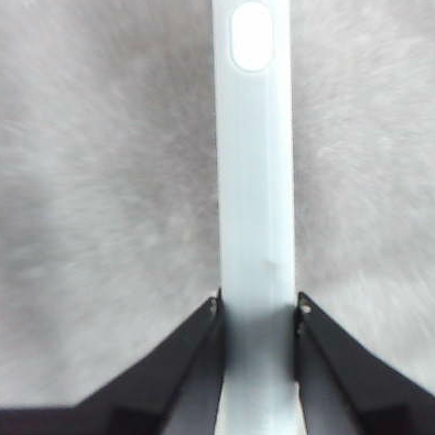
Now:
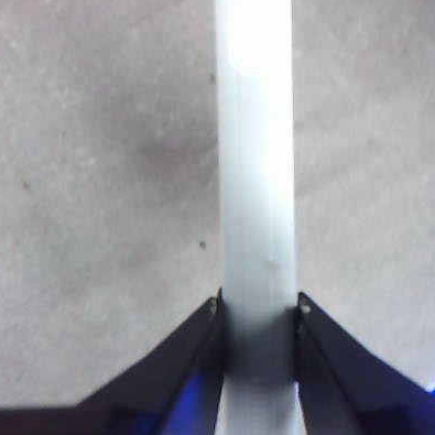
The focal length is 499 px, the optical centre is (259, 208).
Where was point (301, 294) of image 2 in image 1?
on the gripper
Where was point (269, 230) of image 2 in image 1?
moved
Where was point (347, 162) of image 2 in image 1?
[432, 339]
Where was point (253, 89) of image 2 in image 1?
moved
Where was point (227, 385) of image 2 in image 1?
moved
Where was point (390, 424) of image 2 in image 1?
on the gripper
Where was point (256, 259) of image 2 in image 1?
moved
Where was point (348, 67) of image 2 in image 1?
out of view
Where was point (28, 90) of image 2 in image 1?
out of view
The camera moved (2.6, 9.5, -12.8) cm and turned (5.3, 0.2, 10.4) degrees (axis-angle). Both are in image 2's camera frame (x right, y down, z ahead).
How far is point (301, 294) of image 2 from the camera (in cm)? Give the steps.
In image 1: it moves with the camera, so can't triangulate
Depth by eye: about 13.1 cm
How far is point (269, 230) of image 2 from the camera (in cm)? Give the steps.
In image 1: it moved, so can't triangulate
Depth by eye: about 11.5 cm
